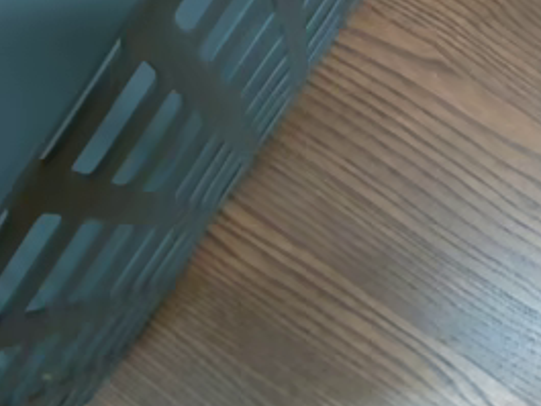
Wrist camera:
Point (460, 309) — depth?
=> Roughly 12.8 inches.
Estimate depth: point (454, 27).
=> Roughly 13.6 inches.
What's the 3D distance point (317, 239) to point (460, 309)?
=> Roughly 3.2 inches.
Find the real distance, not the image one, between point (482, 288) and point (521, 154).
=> Roughly 2.9 inches.
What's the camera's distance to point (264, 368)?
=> Roughly 13.4 inches.
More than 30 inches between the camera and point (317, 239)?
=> Nope.
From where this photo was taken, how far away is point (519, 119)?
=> Roughly 13.1 inches.
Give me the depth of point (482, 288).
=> Roughly 12.8 inches.
